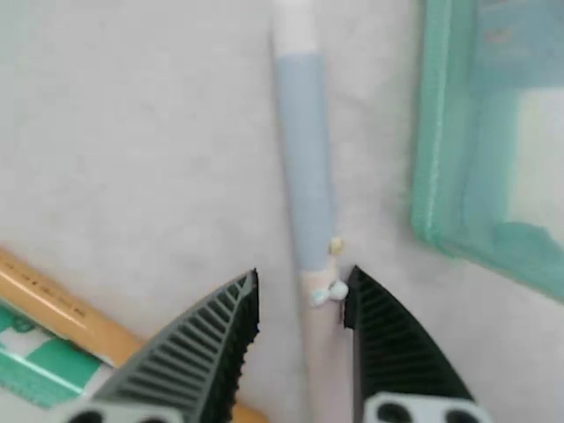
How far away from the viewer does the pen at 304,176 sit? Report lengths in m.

0.116 m.

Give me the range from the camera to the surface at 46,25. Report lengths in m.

0.113 m.

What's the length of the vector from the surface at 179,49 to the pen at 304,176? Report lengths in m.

0.050 m.

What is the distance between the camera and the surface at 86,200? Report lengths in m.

0.128 m.

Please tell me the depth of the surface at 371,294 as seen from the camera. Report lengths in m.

0.118 m.

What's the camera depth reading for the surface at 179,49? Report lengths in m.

0.113 m.

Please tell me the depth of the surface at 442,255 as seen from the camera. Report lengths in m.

0.125 m.

